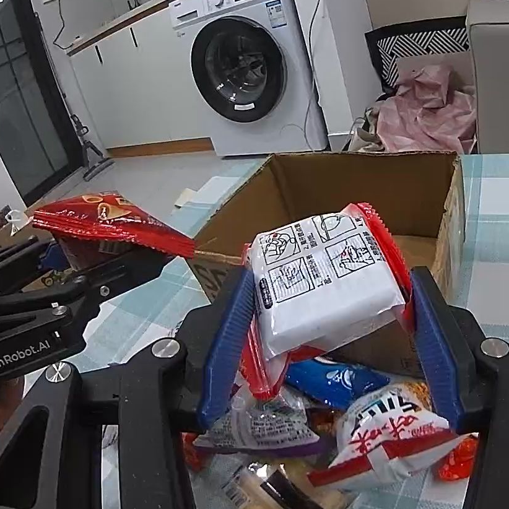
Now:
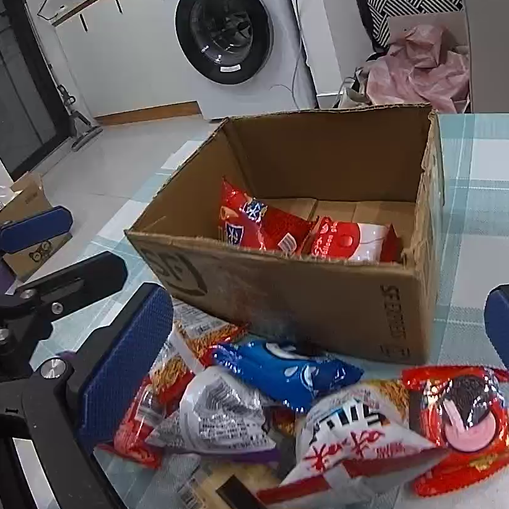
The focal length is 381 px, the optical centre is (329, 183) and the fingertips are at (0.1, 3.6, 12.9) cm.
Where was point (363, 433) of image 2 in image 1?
[399, 418]
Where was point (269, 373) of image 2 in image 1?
[312, 377]
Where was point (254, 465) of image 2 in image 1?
[295, 460]
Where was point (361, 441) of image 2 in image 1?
[398, 425]
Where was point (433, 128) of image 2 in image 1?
[456, 173]
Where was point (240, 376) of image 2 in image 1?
[287, 380]
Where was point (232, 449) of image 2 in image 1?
[280, 443]
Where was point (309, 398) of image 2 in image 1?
[348, 397]
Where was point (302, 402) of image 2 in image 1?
[342, 401]
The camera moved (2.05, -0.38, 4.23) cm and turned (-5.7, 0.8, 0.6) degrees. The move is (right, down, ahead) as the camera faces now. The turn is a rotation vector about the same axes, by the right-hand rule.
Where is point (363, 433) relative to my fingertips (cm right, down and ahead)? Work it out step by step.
In image 1: (399, 418)
Lens distortion: noticeable, but triangulation still works here
Corrected for the turn = (399, 418) rotated by (5.7, -0.8, -0.6) degrees = (392, 367)
Shift in y = 367 - 433 = -66 px
Pixels from centre = 367 - 183 = 184 px
Depth = (focal length · move down - pixels from centre · move ahead) / shift = (381 · (-0.38) - 184 · 4.23) / (-66) = (-144.78 - 778.32) / (-66) = -923.1 / (-66) = 14.0 cm
Right of the camera ≈ 1.5 cm
Down from the camera ≈ 10.9 cm
From the fingertips = (right, down, depth) - fingertips = (1.5, 10.9, 14.0) - (0.1, 3.6, 12.9) = (1.4, 7.3, 1.1) cm
Would closing now pinch that exact spot? no
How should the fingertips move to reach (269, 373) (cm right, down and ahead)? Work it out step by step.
In image 1: (312, 377)
Lens distortion: noticeable, but triangulation still works here
Corrected for the turn = (312, 377) rotated by (5.7, -0.8, -0.6) degrees = (309, 332)
Shift in y = 332 - 373 = -41 px
Pixels from centre = 332 - 183 = 149 px
Depth = (focal length · move down - pixels from centre · move ahead) / shift = (381 · (-0.38) - 149 · 4.23) / (-41) = (-144.78 - 630.27) / (-41) = -775.05 / (-41) = 18.9 cm
Right of the camera ≈ -3.3 cm
Down from the camera ≈ 10.4 cm
From the fingertips = (right, down, depth) - fingertips = (-3.3, 10.4, 18.9) - (0.1, 3.6, 12.9) = (-3.4, 6.8, 6.0) cm
Would closing now pinch that exact spot? no
